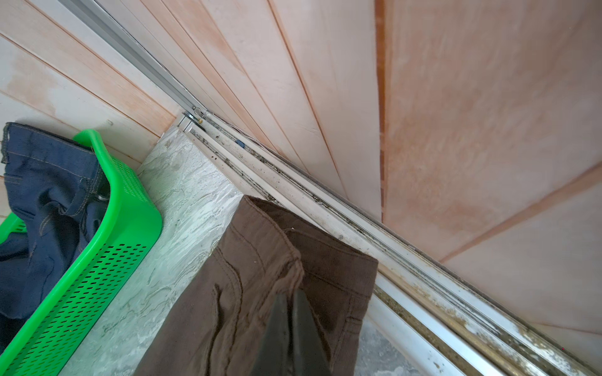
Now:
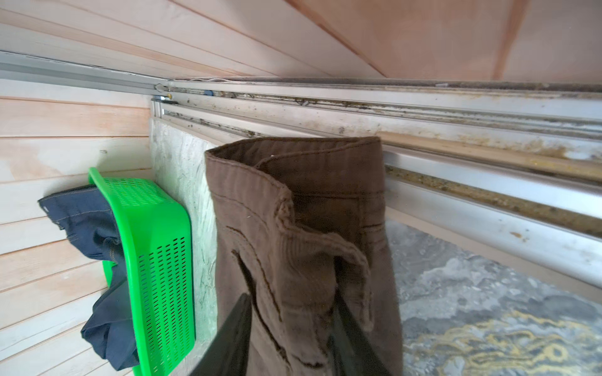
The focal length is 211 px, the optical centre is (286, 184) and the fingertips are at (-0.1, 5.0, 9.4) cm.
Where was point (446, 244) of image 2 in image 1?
[398, 354]
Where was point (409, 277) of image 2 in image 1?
[365, 372]
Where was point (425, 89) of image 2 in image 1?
[402, 244]
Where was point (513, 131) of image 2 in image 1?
[442, 297]
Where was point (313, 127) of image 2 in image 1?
[320, 222]
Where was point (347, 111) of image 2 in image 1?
[348, 227]
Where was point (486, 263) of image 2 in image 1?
out of view
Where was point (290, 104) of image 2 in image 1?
[308, 196]
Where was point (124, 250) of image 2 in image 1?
[98, 232]
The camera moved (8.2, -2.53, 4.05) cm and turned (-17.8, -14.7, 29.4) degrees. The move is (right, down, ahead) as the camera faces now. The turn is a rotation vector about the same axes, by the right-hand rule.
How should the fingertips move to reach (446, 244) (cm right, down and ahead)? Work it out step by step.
Same point in image 1: (398, 354)
Lens distortion: small
With the camera's turn undone = (398, 354) rotated by (17.8, 14.7, -29.4) degrees = (517, 202)
Parallax in x = 517 − 446 = 71 px
Pixels from centre = 517 − 286 = 231 px
Depth = (focal length × move right − pixels from centre × move ahead) ÷ parallax = (211 × 8.2 − 231 × 4.05) ÷ 71 = (1730.2 − 935.55) ÷ 71 = 794.65 ÷ 71 = 11.2 cm
Right of the camera ≈ 8.6 cm
Down from the camera ≈ 3.0 cm
From the fingertips = (right, down, depth) − fingertips = (8.6, 3.0, 11.2) − (-0.1, 5.0, 9.4) = (8.7, -2.0, 1.8) cm
Between the fingers? no
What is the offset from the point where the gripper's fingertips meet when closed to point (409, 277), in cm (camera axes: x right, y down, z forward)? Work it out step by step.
Same point in image 1: (365, 372)
Lens distortion: small
With the camera's turn undone = (365, 372) rotated by (17.8, 14.7, -29.4) degrees = (483, 230)
Parallax in x = 483 − 409 = 74 px
Pixels from centre = 483 − 286 = 197 px
Depth = (focal length × move right − pixels from centre × move ahead) ÷ parallax = (211 × 8.2 − 197 × 4.05) ÷ 74 = (1730.2 − 797.85) ÷ 74 = 932.35 ÷ 74 = 12.6 cm
Right of the camera ≈ 7.4 cm
Down from the camera ≈ 5.2 cm
From the fingertips = (right, down, depth) − fingertips = (7.4, 5.2, 12.6) − (-0.1, 5.0, 9.4) = (7.5, 0.2, 3.2) cm
Between the fingers? no
